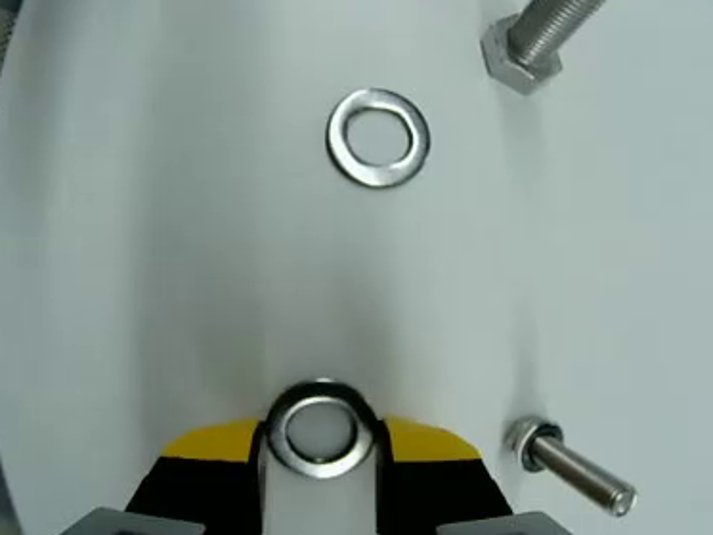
How far into the scene is the washer near (x=364, y=102), counting from the camera? [mm]
134

The washer near (x=364, y=102) — how wide is it in reality? [mm]
36

